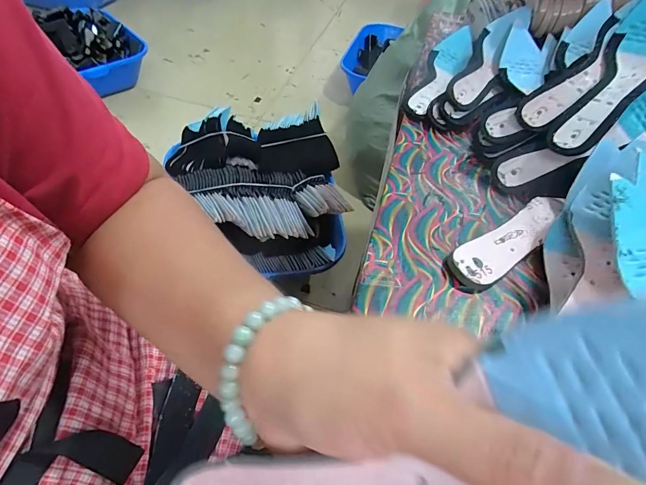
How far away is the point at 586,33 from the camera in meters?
0.527

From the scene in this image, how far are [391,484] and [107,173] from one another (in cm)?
22.5

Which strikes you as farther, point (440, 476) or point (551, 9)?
point (551, 9)

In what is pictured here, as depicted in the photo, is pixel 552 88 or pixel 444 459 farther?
pixel 552 88

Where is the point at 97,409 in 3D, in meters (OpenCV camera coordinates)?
(-0.166, 0.123, 0.269)

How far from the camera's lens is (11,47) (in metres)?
0.166

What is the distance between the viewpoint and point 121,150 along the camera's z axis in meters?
0.240

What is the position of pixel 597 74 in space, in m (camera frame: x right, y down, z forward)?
(0.320, -0.196, 0.429)

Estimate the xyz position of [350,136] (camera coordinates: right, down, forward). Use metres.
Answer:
(0.103, -0.394, 1.353)

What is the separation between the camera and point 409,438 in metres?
0.107

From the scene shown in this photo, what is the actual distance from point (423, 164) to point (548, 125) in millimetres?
145

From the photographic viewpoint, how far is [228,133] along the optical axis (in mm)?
1108

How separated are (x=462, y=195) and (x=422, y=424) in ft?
1.173

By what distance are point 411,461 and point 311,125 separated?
1171mm

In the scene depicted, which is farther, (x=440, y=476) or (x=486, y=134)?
(x=486, y=134)

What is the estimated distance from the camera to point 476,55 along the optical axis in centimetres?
59.3

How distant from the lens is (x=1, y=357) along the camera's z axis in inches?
6.69

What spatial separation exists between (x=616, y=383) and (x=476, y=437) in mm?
41

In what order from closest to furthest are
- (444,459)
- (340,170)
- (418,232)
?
(444,459) → (418,232) → (340,170)

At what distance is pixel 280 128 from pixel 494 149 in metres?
0.865

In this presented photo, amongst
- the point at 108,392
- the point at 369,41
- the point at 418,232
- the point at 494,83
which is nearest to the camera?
the point at 108,392

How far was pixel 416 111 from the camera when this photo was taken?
0.518 meters

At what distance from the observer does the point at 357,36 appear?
2162 mm
